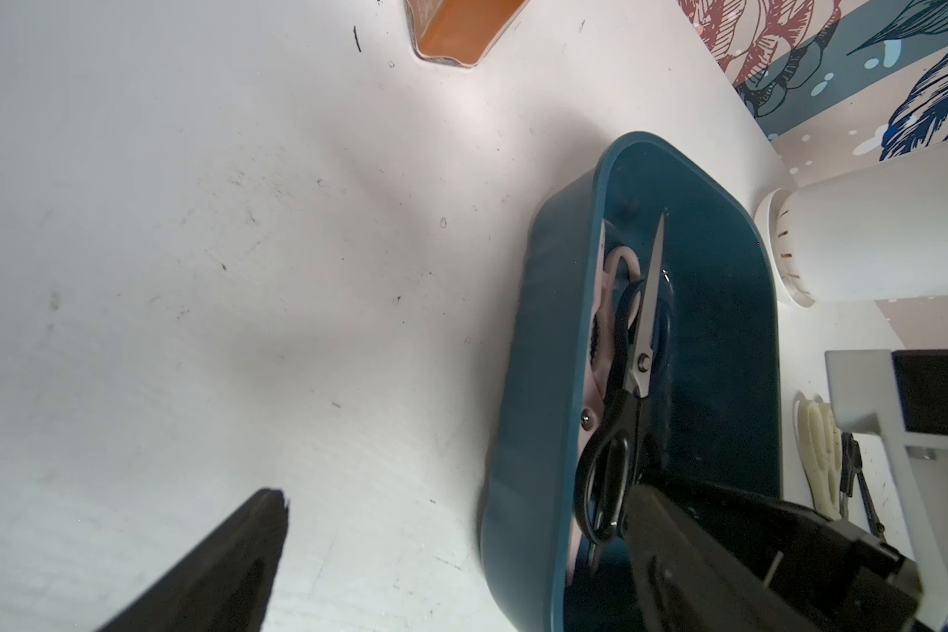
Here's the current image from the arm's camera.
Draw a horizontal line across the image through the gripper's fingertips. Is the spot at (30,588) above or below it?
Below.

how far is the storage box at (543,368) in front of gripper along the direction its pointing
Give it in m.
0.073 m.

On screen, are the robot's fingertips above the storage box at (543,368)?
No.

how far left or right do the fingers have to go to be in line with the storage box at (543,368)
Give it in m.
0.038 m to the right.

